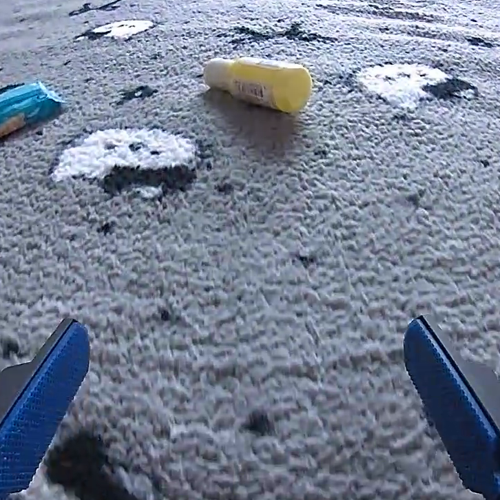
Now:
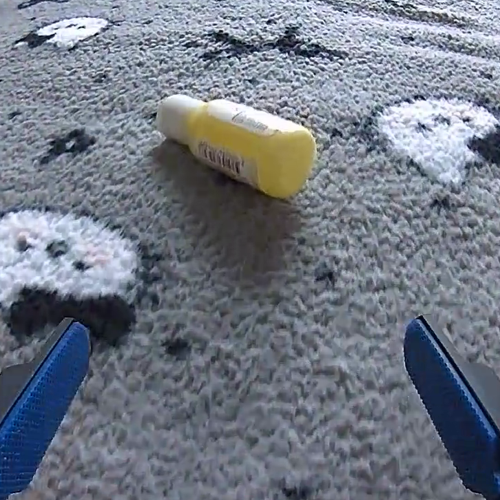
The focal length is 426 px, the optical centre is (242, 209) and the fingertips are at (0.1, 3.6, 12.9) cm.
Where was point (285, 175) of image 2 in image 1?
[292, 94]
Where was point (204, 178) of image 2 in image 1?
[238, 107]
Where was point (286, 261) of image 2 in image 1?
[294, 145]
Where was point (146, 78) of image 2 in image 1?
[190, 55]
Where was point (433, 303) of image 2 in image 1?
[393, 165]
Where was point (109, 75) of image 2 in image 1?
[162, 54]
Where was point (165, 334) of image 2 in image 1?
[216, 182]
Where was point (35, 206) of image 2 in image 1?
[117, 126]
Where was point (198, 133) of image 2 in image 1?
[233, 75]
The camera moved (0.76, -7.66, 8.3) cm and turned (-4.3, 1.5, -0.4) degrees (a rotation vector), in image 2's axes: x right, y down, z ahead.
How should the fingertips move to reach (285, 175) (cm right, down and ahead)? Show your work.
In image 1: (292, 94)
Lens distortion: small
Corrected for the turn = (292, 94) rotated by (4.3, -1.5, 0.4) degrees = (283, 60)
Disparity in y = 60 − 175 = -115 px
Pixels from centre = 60 − 209 = -149 px
Depth = (focal length × move down − pixels from centre × move ahead) ÷ disparity = (426 × (-7.66) − (-149) × 8.3) ÷ (-115) = (-3263.16 − (-1236.7)) ÷ (-115) = -2026.46 ÷ (-115) = 17.6 cm
Right of the camera = (x − centre x) × depth ÷ focal length = (285 − 242) × 17.6 ÷ 426 = 1.8 cm
Down from the camera = (y − centre y) × depth ÷ focal length = (175 − 209) × 17.6 ÷ 426 = -1.4 cm
Offset = (right, down, depth) − fingertips = (1.8, -1.4, 17.6) − (0.1, 3.6, 12.9) = (1.7, -5.0, 4.7) cm
Between the fingers? no
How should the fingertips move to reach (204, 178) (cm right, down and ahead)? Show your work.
In image 1: (238, 107)
Lens distortion: small
Corrected for the turn = (238, 107) rotated by (4.3, -1.5, 0.4) degrees = (227, 72)
Disparity in y = 72 − 178 = -106 px
Pixels from centre = 72 − 209 = -137 px
Depth = (focal length × move down − pixels from centre × move ahead) ÷ disparity = (426 × (-7.66) − (-137) × 8.3) ÷ (-106) = (-3263.16 − (-1137.1)) ÷ (-106) = -2126.06 ÷ (-106) = 20.1 cm
Right of the camera = (x − centre x) × depth ÷ focal length = (204 − 242) × 20.1 ÷ 426 = -1.8 cm
Down from the camera = (y − centre y) × depth ÷ focal length = (178 − 209) × 20.1 ÷ 426 = -1.5 cm
Offset = (right, down, depth) − fingertips = (-1.8, -1.5, 20.1) − (0.1, 3.6, 12.9) = (-1.9, -5.1, 7.2) cm
Between the fingers? no
